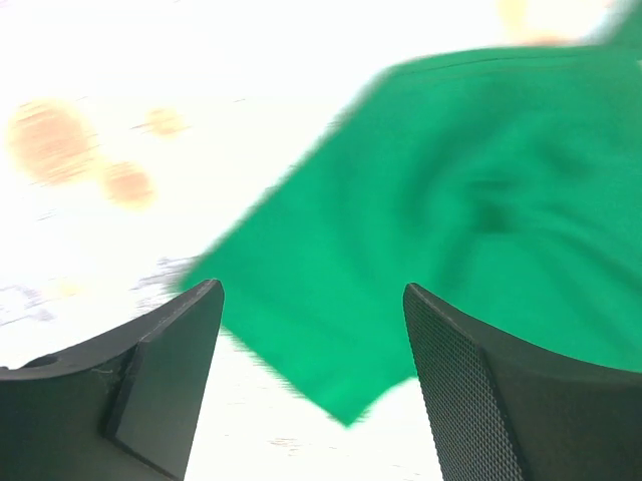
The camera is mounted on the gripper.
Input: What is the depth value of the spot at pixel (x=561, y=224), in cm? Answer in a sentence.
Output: The spot at pixel (x=561, y=224) appears at a camera distance of 27.0 cm.
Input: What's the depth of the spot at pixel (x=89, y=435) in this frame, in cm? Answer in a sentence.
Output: Along the camera's viewing axis, the spot at pixel (x=89, y=435) is 6.6 cm out.
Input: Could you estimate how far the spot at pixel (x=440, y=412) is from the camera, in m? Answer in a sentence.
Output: The depth of the spot at pixel (x=440, y=412) is 0.106 m.
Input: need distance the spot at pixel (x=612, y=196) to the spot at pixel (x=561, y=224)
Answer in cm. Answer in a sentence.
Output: The distance from the spot at pixel (x=612, y=196) to the spot at pixel (x=561, y=224) is 4.5 cm.
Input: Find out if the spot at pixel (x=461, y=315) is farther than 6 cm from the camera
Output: Yes
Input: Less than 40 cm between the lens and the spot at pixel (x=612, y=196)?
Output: Yes
